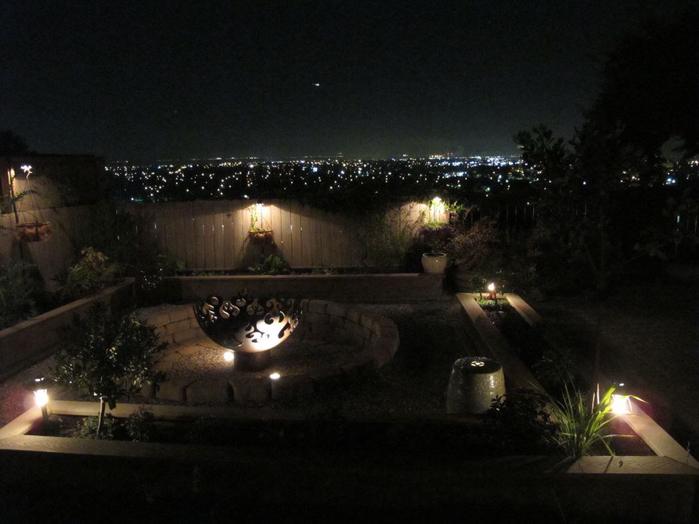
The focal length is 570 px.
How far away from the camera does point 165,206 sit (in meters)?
11.2

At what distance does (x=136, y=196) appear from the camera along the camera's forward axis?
12.0 meters

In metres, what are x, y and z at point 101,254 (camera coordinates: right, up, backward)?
(-3.87, 0.11, -8.89)

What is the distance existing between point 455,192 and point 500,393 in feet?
22.6

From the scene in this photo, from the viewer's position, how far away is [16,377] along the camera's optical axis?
6.34 m

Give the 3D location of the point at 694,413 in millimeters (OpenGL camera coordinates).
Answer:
(2959, -1304, -4895)

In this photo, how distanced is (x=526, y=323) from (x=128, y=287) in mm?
6228

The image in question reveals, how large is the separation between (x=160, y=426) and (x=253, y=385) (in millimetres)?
1122

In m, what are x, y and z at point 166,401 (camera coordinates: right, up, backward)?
(-1.68, -1.28, -5.25)

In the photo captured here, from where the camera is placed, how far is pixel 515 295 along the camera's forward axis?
28.8ft

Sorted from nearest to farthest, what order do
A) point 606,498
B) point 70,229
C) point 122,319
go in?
point 606,498, point 122,319, point 70,229

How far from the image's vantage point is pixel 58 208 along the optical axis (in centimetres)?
960

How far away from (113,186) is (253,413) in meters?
9.26

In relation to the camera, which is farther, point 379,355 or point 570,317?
point 570,317

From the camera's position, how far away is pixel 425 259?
9.91 metres

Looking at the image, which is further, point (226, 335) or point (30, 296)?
point (30, 296)

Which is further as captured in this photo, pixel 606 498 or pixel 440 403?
pixel 440 403

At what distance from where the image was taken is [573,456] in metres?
3.40

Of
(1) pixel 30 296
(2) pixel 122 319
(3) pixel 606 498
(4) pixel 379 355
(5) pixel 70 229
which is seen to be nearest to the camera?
(3) pixel 606 498

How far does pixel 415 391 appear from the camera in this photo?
5477 millimetres

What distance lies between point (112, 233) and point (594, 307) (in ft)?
27.2

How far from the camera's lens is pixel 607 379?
5.52 meters

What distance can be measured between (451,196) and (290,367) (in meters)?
5.70
